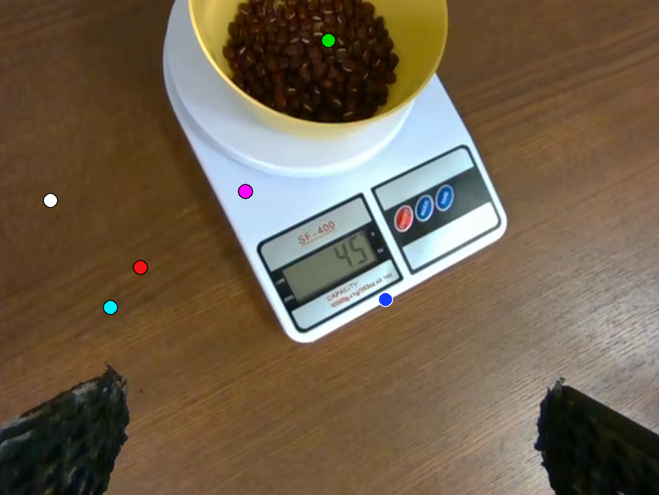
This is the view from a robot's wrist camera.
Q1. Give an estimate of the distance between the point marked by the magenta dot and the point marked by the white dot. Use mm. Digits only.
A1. 113

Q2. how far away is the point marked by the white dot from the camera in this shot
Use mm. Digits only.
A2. 256

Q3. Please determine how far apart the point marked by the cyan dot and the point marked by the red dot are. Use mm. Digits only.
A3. 27

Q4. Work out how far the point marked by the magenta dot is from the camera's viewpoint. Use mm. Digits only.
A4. 247

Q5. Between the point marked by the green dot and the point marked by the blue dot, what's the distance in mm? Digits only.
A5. 146

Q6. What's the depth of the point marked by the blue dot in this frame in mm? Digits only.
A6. 258

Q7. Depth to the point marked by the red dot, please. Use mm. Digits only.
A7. 257

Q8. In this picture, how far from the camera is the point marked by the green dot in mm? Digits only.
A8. 240

